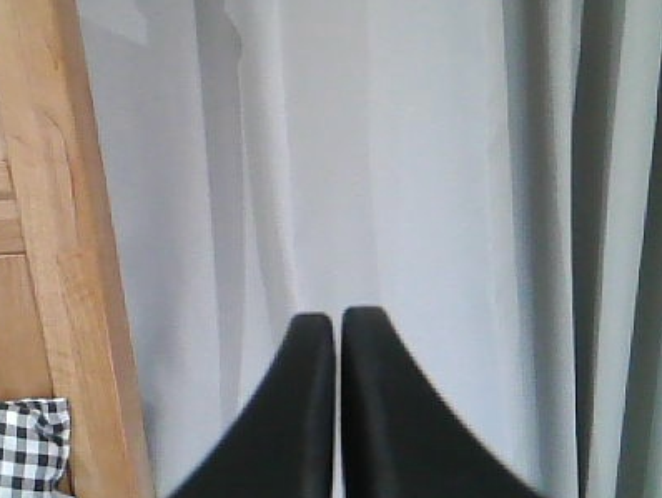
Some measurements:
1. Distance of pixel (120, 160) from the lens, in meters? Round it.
roughly 0.84 meters
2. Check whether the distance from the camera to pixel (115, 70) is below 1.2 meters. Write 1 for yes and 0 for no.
1
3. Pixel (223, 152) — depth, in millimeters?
roughly 844 millimeters
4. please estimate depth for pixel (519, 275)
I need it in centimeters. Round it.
roughly 93 centimeters
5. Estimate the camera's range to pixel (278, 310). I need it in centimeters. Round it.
roughly 83 centimeters
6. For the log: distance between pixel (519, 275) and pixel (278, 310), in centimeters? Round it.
roughly 28 centimeters
